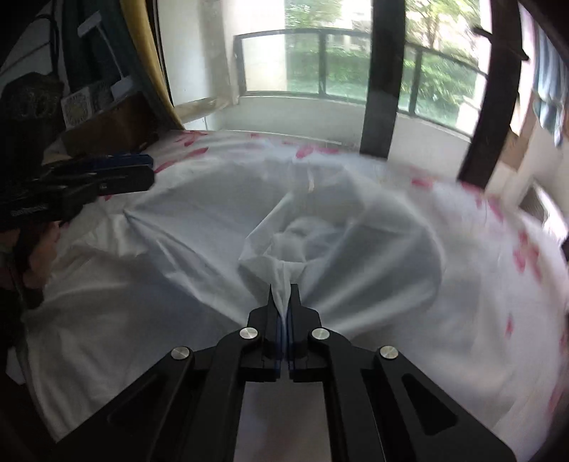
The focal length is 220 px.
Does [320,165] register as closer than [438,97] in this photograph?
Yes

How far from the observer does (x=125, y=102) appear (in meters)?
0.342

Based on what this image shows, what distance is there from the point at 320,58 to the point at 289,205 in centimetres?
182.1

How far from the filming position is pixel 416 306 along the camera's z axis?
6.16 inches

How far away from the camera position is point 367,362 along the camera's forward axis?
0.067 meters

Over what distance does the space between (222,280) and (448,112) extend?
2088mm

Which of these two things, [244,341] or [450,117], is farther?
[450,117]

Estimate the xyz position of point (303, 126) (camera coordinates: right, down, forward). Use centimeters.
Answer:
(17.5, -94.2, 172.2)

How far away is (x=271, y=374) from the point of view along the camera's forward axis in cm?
6.8

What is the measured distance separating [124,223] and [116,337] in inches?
6.51

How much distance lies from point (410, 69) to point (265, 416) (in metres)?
2.016

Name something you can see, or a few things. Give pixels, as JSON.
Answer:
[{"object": "white garment", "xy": [277, 269]}]

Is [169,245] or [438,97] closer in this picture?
[169,245]

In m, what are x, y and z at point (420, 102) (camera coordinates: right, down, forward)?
(1.125, -1.090, 1.291)

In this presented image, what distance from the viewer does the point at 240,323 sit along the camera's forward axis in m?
0.157

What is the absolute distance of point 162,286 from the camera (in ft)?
0.609

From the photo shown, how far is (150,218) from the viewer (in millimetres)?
245

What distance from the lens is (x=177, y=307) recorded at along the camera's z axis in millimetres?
172
